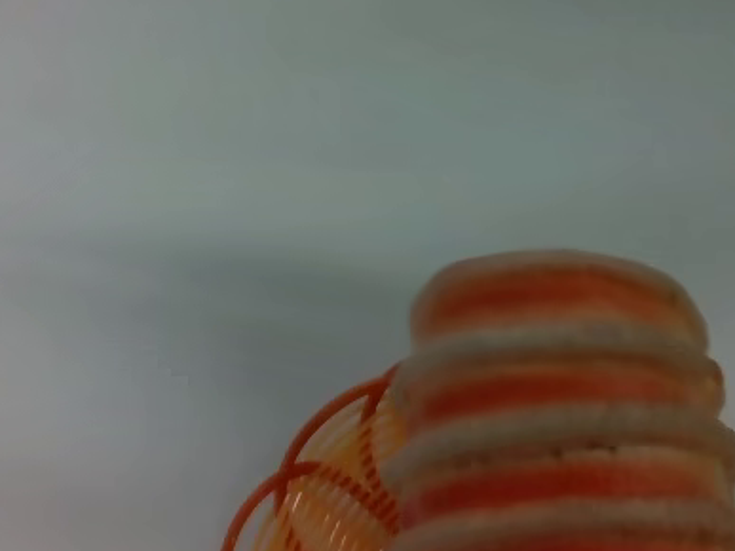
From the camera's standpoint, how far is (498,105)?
17.57 inches

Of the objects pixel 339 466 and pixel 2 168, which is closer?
pixel 339 466

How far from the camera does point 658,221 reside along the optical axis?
1.323 feet

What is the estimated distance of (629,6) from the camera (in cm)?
47.2

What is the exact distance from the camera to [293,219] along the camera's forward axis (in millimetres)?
421

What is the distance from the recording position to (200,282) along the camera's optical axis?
40.8 cm

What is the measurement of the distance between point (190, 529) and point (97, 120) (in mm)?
188

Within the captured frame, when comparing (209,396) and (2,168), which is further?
(2,168)

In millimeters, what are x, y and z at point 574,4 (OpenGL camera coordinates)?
(85, 112, -476)

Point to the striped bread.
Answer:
[566,481]

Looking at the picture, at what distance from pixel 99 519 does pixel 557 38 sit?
25.7cm

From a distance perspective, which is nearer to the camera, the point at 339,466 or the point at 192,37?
the point at 339,466

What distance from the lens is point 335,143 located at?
17.42 inches

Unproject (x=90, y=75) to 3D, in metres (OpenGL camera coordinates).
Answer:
(-0.116, 0.084, -0.481)

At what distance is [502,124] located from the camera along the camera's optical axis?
440 millimetres

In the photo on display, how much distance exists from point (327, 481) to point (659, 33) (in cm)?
25.1

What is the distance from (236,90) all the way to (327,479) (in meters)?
0.21

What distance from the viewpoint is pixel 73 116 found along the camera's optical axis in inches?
18.36
